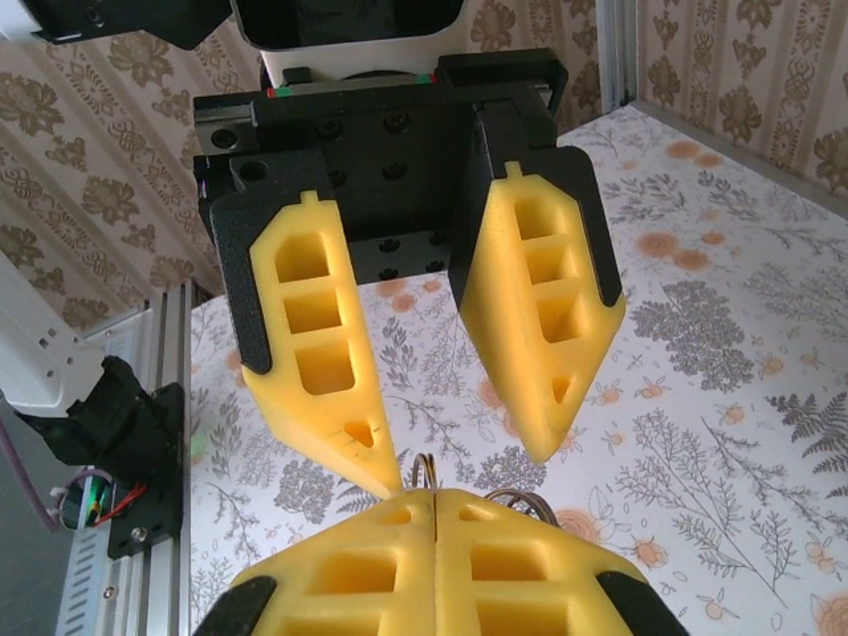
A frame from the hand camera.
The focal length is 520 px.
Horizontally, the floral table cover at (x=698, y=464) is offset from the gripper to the right.
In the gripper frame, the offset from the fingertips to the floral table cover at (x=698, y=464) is 0.207 m to the right, 0.195 m down and 0.236 m forward.
